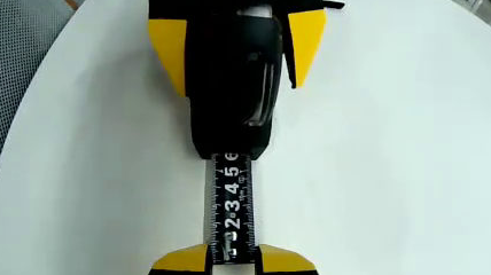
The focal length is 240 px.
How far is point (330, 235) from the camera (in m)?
0.129
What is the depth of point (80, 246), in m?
0.117
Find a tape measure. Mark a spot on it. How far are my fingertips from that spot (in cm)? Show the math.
Where the fingertips would meet: pixel (242, 243), depth ≈ 12.5 cm
Tape measure: pixel (233, 217), depth ≈ 12.4 cm
Forward = object depth − fingertip depth = 12.4 − 12.5 = -0.1 cm
Right of the fingertips ≈ -0.5 cm
Down from the fingertips ≈ -1.7 cm
Distance = √(forward² + right² + down²) = √((-0.1)² + (-0.5)² + (-1.7)²) = 1.8 cm
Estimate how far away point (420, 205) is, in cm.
13.6
